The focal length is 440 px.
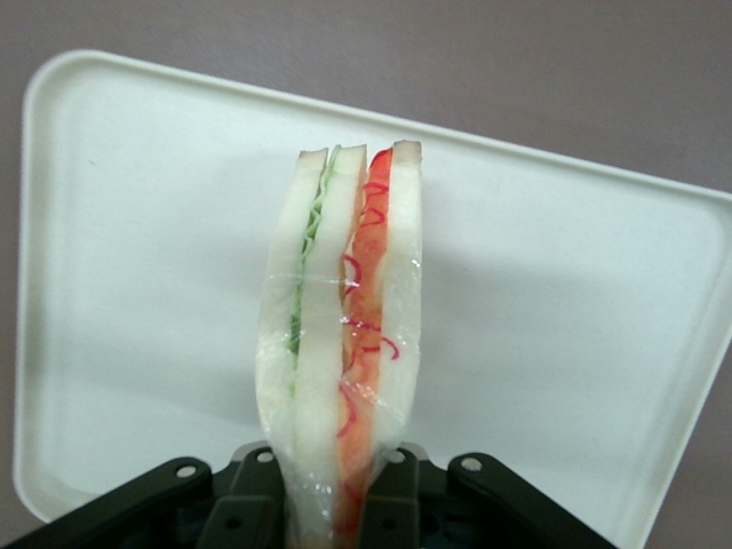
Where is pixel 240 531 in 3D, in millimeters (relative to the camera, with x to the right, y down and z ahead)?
(-25, 48, 85)

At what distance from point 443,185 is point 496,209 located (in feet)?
0.103

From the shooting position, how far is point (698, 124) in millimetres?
228

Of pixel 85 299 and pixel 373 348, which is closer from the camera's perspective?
pixel 373 348

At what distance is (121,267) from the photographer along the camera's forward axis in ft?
0.777

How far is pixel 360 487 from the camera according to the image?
0.359ft

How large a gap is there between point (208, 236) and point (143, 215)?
35 millimetres

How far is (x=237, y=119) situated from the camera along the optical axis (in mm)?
221

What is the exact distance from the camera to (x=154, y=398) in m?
0.255

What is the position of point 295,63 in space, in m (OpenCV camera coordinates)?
(-0.036, -0.107, 0.217)

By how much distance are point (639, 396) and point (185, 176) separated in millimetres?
285

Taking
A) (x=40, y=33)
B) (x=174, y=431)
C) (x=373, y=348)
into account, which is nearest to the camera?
(x=373, y=348)

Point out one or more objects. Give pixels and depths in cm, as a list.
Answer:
- cream tray (571, 309): 24.8 cm
- sandwich (340, 344): 12.9 cm

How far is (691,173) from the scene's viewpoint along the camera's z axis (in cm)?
23.3

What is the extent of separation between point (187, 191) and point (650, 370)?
0.278m

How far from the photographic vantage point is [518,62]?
0.720 feet

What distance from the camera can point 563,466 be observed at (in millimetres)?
271

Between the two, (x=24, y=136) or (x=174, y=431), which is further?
(x=174, y=431)
